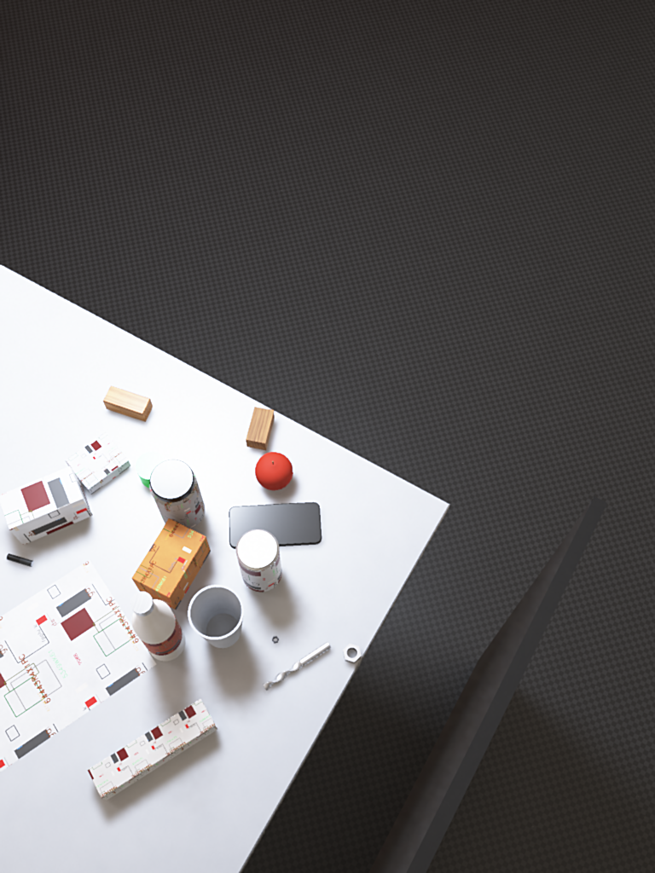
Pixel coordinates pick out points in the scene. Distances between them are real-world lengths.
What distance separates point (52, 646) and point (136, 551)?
19.7 cm

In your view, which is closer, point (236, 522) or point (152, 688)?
point (152, 688)

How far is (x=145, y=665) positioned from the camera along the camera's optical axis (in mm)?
1457

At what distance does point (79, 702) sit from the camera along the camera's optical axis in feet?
4.698

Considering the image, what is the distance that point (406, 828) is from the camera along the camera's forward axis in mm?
1565

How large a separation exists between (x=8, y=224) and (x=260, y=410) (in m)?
1.608

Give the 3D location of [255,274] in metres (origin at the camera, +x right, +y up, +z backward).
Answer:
(-0.214, 0.482, -2.767)

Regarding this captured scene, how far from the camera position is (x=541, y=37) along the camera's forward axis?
10.488 feet

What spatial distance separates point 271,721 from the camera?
1.421 metres

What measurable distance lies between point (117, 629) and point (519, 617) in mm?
653

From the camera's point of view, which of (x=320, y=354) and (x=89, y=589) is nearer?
(x=89, y=589)

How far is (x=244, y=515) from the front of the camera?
5.107ft

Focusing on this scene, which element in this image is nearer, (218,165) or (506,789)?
(506,789)

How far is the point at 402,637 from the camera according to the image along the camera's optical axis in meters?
2.303

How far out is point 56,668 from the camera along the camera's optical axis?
1453mm

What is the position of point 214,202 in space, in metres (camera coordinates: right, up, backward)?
(-0.349, 0.723, -2.881)

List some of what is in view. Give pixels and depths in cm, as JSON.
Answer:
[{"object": "jar", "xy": [177, 493], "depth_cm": 143.3}, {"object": "box", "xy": [152, 749], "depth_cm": 136.5}]

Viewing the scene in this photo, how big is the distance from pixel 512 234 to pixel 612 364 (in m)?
0.515
